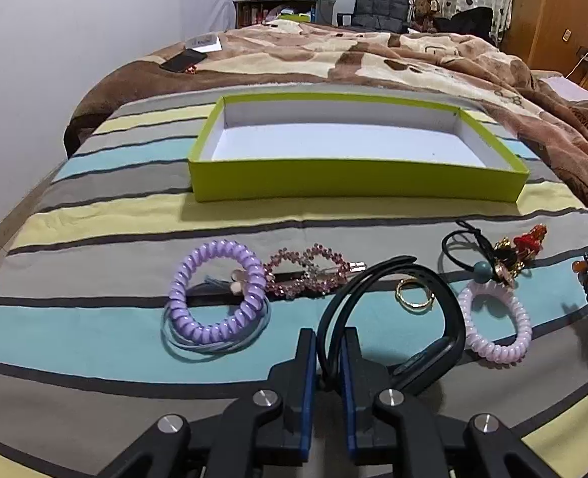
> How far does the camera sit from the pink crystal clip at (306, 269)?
It's about 0.170 m away.
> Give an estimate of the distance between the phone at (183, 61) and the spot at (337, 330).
About 0.916 m.
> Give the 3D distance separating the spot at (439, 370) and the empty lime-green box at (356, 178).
Close to 0.147 m.
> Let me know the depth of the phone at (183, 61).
Approximately 0.758 m.
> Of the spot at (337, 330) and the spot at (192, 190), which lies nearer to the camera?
The nearer one is the spot at (337, 330).
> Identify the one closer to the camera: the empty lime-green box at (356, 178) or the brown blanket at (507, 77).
It's the empty lime-green box.
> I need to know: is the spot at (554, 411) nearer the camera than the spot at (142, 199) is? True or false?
true
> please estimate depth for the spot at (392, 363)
I'd estimate 0.133 m.
